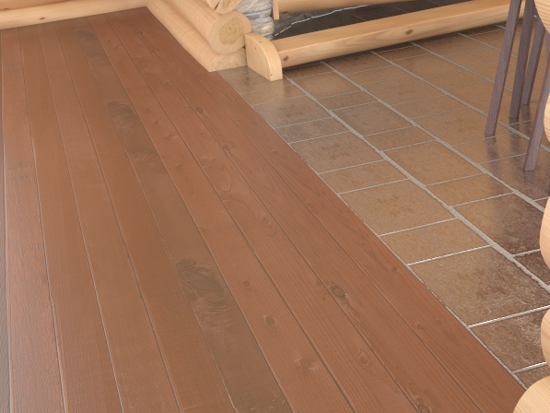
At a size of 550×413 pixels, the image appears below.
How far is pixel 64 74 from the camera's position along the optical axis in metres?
6.97

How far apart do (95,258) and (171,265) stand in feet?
1.35

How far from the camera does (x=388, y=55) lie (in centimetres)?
656

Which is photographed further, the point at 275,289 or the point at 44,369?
the point at 275,289

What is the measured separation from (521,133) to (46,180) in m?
2.84

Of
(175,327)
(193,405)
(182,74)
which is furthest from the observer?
(182,74)

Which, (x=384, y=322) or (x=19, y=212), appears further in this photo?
(x=19, y=212)

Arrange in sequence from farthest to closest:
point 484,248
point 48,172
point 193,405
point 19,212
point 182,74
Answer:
point 182,74 > point 48,172 > point 19,212 > point 484,248 > point 193,405

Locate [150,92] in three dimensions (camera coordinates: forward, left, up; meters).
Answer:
(6.26, 0.96, 0.88)

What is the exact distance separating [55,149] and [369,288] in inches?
106

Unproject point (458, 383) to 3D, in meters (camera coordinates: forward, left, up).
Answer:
(2.90, -0.64, -0.61)

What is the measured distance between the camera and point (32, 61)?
748 centimetres

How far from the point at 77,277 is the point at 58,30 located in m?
5.42

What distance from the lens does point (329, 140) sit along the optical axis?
504 cm

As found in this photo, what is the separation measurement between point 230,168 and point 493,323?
2.04 m

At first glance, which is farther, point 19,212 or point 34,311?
point 19,212

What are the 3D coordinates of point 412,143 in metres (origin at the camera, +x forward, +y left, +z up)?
(4.89, -0.81, 0.37)

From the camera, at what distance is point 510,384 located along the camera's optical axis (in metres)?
2.87

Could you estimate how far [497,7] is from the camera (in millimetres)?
6850

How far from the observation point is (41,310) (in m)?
3.54

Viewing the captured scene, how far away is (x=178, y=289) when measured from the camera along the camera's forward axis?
3602 mm

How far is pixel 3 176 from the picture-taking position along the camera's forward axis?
4.98 m

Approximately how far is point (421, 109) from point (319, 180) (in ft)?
4.02
